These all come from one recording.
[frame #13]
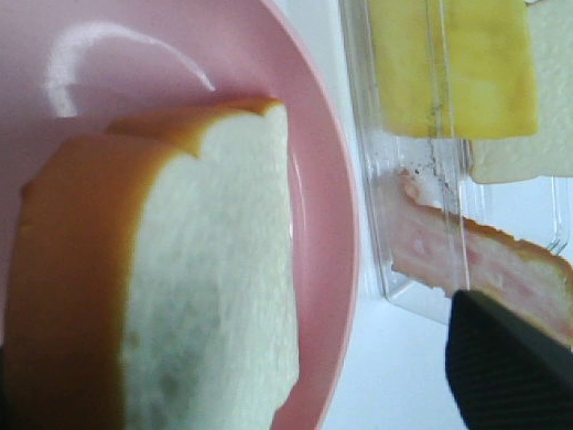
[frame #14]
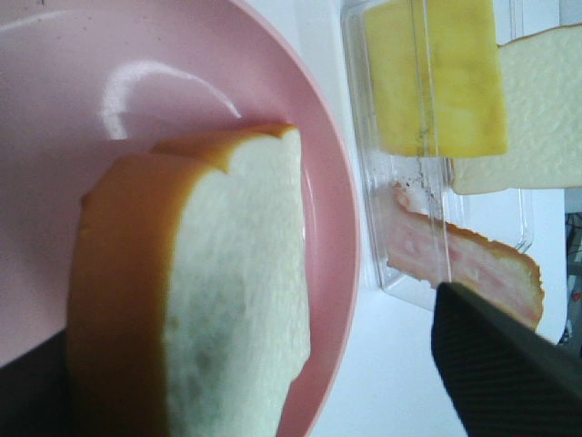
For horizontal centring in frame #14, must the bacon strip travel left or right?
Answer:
Left.
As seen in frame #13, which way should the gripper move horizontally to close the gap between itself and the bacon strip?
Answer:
Right.
